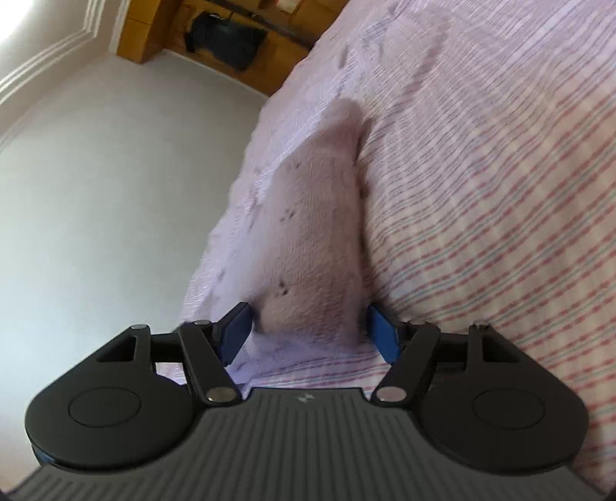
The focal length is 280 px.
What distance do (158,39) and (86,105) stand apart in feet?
4.77

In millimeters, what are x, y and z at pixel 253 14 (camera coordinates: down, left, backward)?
(-2738, 675, -2538)

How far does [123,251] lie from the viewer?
6.042ft

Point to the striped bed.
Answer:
[501, 193]

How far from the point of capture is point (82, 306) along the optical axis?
1.47 metres

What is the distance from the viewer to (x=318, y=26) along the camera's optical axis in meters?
2.33

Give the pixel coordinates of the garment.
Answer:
(316, 216)

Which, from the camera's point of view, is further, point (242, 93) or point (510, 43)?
point (242, 93)

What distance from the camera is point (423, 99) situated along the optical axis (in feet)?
0.74

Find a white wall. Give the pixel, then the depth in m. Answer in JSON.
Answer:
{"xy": [116, 193], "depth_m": 1.976}

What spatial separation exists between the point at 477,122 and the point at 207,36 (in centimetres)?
387.7

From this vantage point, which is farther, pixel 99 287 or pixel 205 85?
pixel 205 85

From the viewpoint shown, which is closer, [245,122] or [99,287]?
[99,287]

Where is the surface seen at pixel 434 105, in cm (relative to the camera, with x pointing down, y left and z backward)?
(-11.8, -10.6, -20.7)

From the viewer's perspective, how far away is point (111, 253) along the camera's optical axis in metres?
1.77

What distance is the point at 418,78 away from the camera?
0.25 metres

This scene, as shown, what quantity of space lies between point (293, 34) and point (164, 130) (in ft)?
5.91

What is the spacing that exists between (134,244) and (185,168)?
0.94 metres

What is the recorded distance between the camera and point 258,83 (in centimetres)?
341.4

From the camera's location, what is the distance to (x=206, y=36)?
271.8 centimetres
